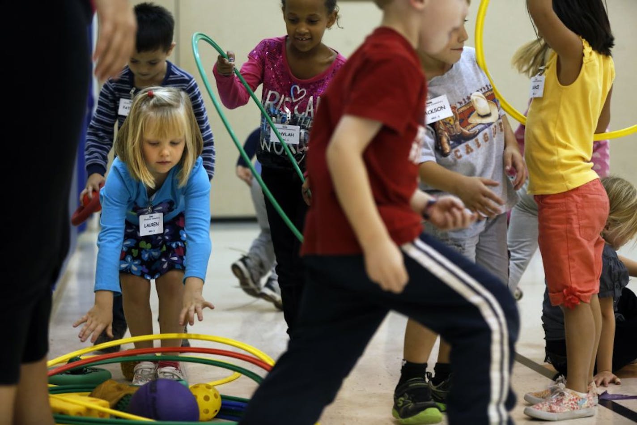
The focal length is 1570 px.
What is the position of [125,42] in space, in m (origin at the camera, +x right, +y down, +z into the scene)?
(-0.37, -0.33, 3.01)

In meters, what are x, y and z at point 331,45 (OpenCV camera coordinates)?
(0.12, -1.53, 14.30)

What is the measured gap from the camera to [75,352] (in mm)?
4996

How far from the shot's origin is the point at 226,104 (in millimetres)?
5676

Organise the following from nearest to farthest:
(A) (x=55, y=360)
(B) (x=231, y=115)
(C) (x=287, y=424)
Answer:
1. (C) (x=287, y=424)
2. (A) (x=55, y=360)
3. (B) (x=231, y=115)

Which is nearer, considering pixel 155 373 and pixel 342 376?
pixel 342 376

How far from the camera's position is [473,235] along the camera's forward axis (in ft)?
16.3

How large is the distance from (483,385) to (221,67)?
8.79 ft

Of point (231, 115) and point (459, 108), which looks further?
point (231, 115)

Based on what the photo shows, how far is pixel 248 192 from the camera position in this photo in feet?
49.0

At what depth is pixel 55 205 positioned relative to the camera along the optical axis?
110 inches

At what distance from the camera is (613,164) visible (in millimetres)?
7875

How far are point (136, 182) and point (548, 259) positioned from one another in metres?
1.41

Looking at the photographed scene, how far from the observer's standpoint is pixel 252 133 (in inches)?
360

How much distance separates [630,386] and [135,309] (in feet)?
5.79

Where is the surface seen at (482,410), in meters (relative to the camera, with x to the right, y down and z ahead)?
(0.30, 0.37, 2.89)

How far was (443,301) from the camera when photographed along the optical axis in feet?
9.59

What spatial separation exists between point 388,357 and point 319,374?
318cm

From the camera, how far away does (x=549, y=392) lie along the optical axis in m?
5.05

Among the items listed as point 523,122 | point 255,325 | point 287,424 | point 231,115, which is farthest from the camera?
point 231,115

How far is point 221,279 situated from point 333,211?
22.8 feet

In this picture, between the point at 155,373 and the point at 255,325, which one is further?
the point at 255,325

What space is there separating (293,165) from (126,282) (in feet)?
2.33
